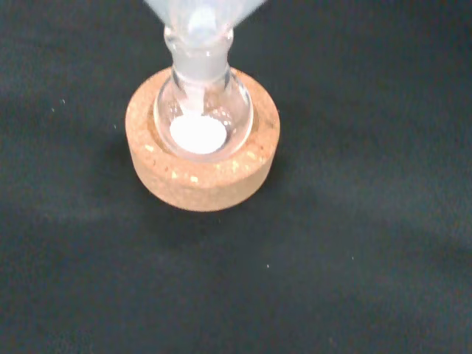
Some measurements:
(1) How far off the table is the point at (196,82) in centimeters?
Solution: approximately 6.8 cm
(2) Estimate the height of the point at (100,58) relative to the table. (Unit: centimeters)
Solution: approximately 0.0 cm
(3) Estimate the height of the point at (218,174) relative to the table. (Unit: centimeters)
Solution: approximately 2.9 cm
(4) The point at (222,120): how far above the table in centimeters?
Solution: approximately 4.0 cm
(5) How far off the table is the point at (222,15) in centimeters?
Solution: approximately 11.1 cm
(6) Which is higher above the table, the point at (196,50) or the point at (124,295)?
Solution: the point at (196,50)
